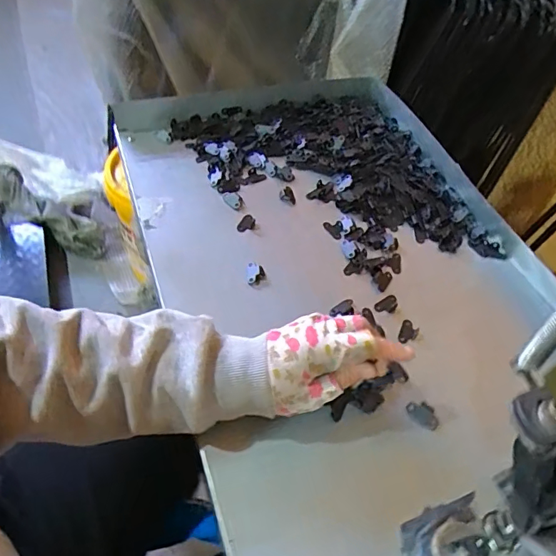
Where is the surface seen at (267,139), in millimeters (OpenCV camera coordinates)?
(-14, -188, 658)

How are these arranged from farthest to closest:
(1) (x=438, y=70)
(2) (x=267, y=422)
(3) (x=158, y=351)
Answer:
1. (1) (x=438, y=70)
2. (2) (x=267, y=422)
3. (3) (x=158, y=351)

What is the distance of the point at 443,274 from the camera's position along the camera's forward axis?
0.54 metres

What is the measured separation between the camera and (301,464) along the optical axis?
398 mm

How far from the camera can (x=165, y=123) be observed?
674 mm

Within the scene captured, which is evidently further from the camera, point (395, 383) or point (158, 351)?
point (395, 383)

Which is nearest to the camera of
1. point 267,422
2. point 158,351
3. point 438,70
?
point 158,351

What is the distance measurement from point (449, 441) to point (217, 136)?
0.46 m

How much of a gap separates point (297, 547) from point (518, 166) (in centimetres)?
125.1

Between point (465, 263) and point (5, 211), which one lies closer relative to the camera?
point (465, 263)

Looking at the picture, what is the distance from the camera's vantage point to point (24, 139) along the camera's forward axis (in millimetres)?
2218

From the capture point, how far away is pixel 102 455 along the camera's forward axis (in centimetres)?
59.5

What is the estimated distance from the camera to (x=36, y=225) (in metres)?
1.48

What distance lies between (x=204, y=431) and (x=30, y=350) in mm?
148

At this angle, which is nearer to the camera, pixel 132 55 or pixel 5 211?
pixel 132 55

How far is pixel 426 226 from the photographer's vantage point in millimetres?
583

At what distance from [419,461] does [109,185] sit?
1082 millimetres

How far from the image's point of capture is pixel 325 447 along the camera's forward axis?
16.02 inches

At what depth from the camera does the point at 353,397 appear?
431 mm

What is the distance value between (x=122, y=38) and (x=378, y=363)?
43.70 inches

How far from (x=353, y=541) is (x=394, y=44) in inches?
41.31

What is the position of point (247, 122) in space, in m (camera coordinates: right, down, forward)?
(-0.043, -0.218, 0.680)

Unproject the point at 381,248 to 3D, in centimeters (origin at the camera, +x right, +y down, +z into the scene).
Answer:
(11.8, -3.4, 55.7)
